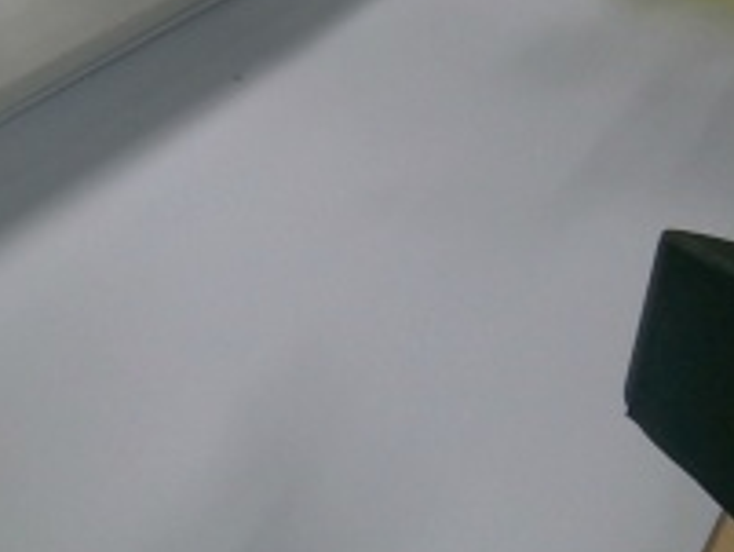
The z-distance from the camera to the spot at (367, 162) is 0.277 meters.
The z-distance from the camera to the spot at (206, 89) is 0.289 meters.
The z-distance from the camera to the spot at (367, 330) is 0.228 meters.
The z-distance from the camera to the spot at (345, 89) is 0.303 meters.
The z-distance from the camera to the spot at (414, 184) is 0.273 meters.
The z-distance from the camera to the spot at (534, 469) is 0.208 meters.
